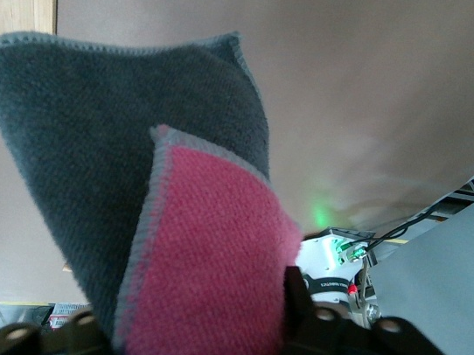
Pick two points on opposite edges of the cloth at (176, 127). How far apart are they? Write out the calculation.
True span ≈ 10.6 cm
Endpoints: (33, 196), (257, 89)
Apparent span = √((257 − 33)² + (196 − 89)²) = 248 px
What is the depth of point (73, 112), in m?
0.118
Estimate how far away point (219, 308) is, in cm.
10.1
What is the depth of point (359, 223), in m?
0.906
